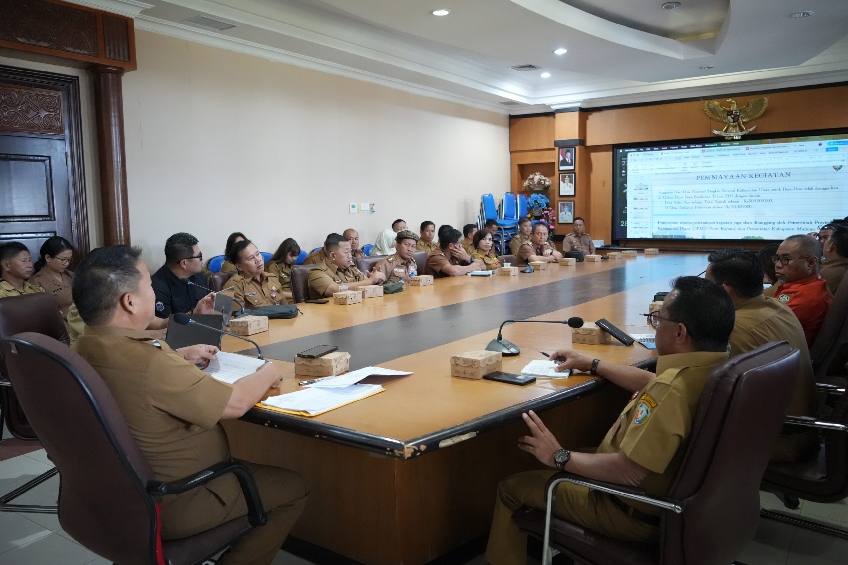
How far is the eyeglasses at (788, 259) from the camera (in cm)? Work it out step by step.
Opposite edges: (773, 254), (810, 257)
True size ≈ 17.5 cm
Size in the image = √((810 − 773)² + (257 − 254)²) = 37 px
Focal length ≈ 660 px
Depth = focal length × true size ÷ size in the image = 660 × 17.5 ÷ 37 = 312.2 cm
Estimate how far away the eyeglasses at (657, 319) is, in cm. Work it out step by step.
Opposite edges: (640, 314), (674, 321)
True size ≈ 11.0 cm
Size in the image = √((674 − 640)² + (321 − 314)²) = 35 px
Depth = focal length × true size ÷ size in the image = 660 × 11.0 ÷ 35 = 207.4 cm
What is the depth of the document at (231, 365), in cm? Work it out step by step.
Opposite edges: (204, 371), (266, 360)
True size ≈ 20.9 cm
Size in the image = √((266 − 204)² + (371 − 360)²) = 63 px
Depth = focal length × true size ÷ size in the image = 660 × 20.9 ÷ 63 = 219.0 cm
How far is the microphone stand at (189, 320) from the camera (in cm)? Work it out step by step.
Opposite edges: (174, 314), (261, 351)
True size ≈ 34.9 cm
Size in the image = √((261 − 174)² + (351 − 314)²) = 95 px
Depth = focal length × true size ÷ size in the image = 660 × 34.9 ÷ 95 = 242.5 cm
